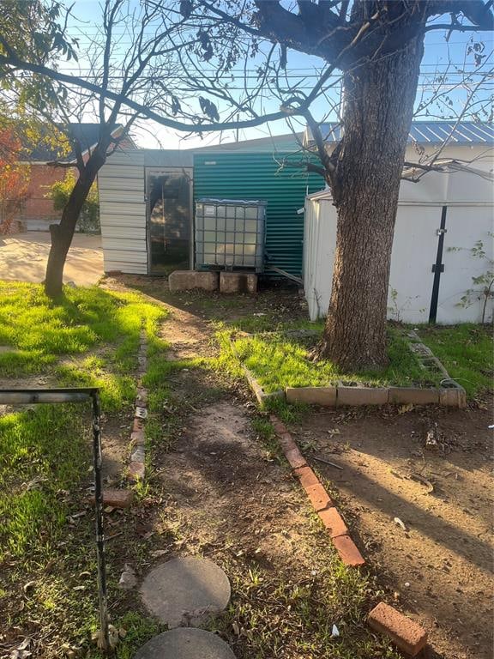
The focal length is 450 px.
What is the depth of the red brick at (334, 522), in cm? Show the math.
Edges: (326, 509), (341, 535)
Real size ≈ 18.6 cm
Apparent size = √((341 - 326)² + (535 - 509)²) = 30 px
Distance from the camera = focal length × real size / apparent size = 450 × 18.6 / 30 = 279.0 cm
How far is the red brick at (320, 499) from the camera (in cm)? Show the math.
Edges: (312, 484), (325, 509)
Real size ≈ 18.4 cm
Apparent size = √((325 - 312)² + (509 - 484)²) = 28 px
Distance from the camera = focal length × real size / apparent size = 450 × 18.4 / 28 = 295.7 cm
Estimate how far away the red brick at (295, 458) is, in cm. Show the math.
Edges: (290, 449), (300, 467)
Real size ≈ 16.2 cm
Apparent size = √((300 - 290)² + (467 - 449)²) = 21 px
Distance from the camera = focal length × real size / apparent size = 450 × 16.2 / 21 = 347.1 cm
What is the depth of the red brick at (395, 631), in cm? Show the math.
Edges: (372, 608), (424, 648)
Real size ≈ 29.5 cm
Apparent size = √((424 - 372)² + (648 - 608)²) = 66 px
Distance from the camera = focal length × real size / apparent size = 450 × 29.5 / 66 = 201.1 cm
